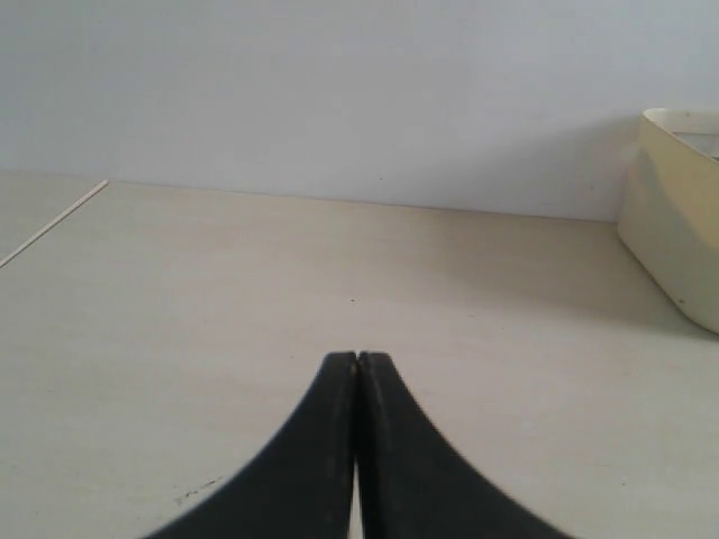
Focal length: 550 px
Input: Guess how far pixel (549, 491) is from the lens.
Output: 33.7 centimeters
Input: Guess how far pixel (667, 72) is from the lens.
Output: 60.2 centimeters
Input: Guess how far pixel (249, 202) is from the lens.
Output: 68.8 centimeters
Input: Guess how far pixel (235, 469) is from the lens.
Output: 33.9 centimeters
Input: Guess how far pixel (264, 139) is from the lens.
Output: 67.5 centimeters
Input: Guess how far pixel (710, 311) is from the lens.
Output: 49.1 centimeters
